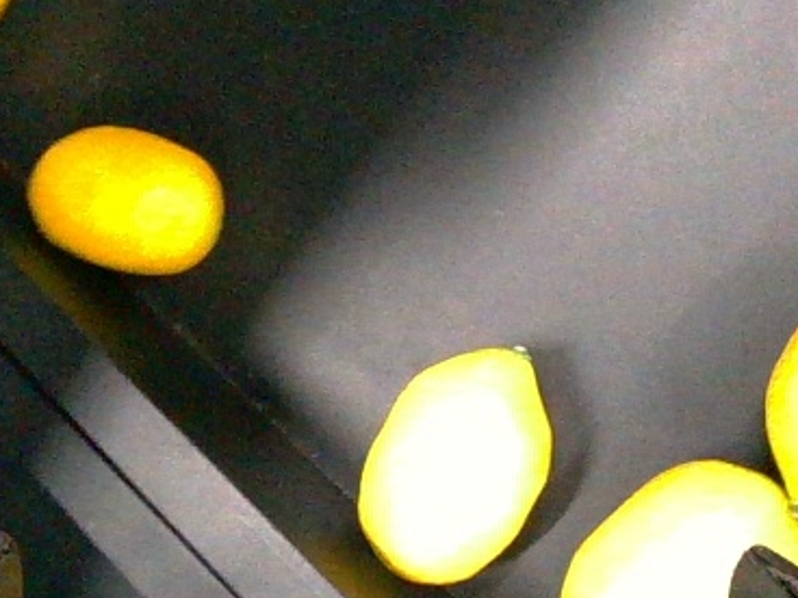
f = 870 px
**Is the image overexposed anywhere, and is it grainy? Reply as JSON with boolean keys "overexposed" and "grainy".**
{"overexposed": true, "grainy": true}

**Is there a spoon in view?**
No, no spoon.

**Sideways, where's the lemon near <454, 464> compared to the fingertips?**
Right: 3.8 centimetres.

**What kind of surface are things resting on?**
They are resting on a smooth, dark grey or black surface with a raised edge.

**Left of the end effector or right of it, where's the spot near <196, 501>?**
Left.

